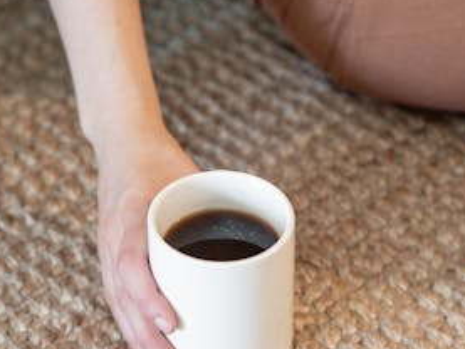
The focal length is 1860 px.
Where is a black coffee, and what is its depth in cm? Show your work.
Position in the image: (220, 235)
Edges: (167, 235), (277, 235)
Size in the image = 277 - 167 = 110 px
Actual size ≈ 6.3 cm
Depth = focal length × actual size / size in the image = 1860 × 6.3 / 110 = 106.5 cm
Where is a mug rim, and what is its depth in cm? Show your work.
Position in the image: (224, 262)
Edges: (148, 212), (294, 227)
Size in the image = √((294 - 148)² + (227 - 212)²) = 147 px
Actual size ≈ 8.1 cm
Depth = focal length × actual size / size in the image = 1860 × 8.1 / 147 = 102.5 cm
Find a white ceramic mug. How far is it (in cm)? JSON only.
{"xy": [230, 289], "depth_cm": 101.9}
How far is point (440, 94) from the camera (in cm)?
124.5
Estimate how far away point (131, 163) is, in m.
1.120
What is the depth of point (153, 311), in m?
1.052
